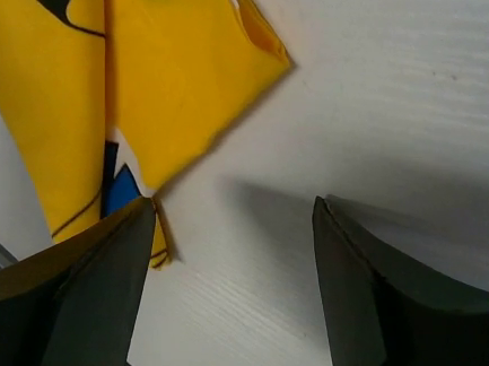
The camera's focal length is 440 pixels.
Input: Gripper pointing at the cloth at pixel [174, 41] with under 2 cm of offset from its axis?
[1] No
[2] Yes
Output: 1
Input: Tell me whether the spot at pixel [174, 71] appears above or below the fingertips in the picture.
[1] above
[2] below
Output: 1
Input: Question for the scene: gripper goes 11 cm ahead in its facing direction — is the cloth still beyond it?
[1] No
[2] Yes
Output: 1
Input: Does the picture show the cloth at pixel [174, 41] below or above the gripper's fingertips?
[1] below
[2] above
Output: 2
